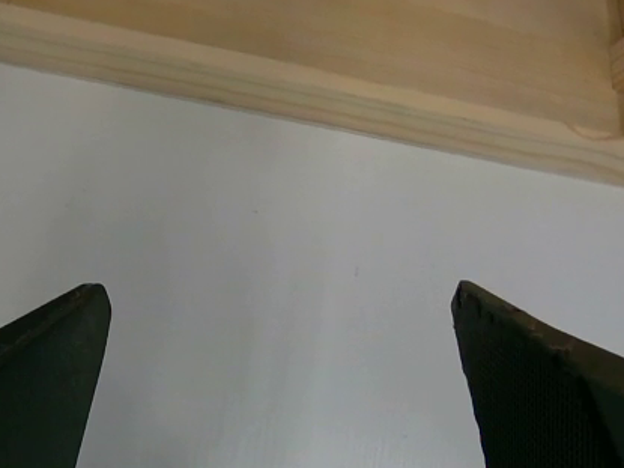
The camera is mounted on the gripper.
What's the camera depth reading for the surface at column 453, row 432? 16.5 inches
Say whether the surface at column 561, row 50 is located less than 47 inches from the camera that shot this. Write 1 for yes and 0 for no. 1
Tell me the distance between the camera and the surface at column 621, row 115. 21.4 inches
